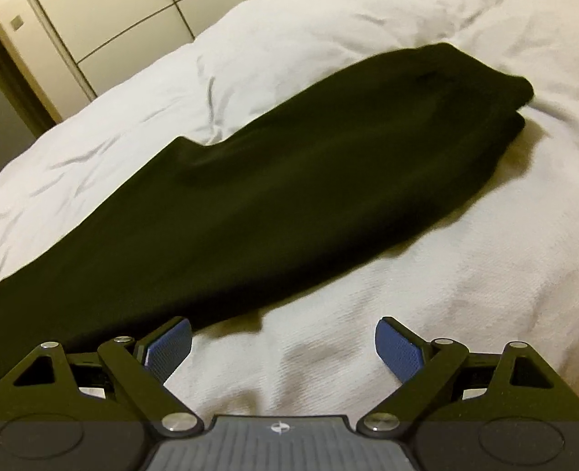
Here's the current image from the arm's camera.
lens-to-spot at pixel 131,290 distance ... 0.233 m
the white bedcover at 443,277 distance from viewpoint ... 0.161 m
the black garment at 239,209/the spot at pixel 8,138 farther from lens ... the spot at pixel 8,138
